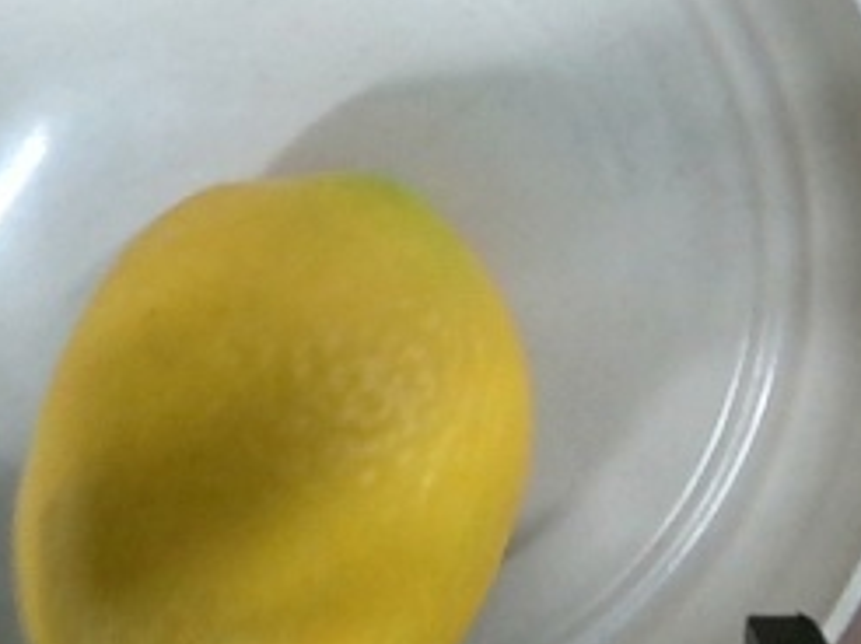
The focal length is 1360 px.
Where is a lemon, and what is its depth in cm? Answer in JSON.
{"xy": [271, 491], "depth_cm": 14.9}
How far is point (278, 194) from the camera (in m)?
0.169
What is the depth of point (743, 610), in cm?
19.9
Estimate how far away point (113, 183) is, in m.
0.206
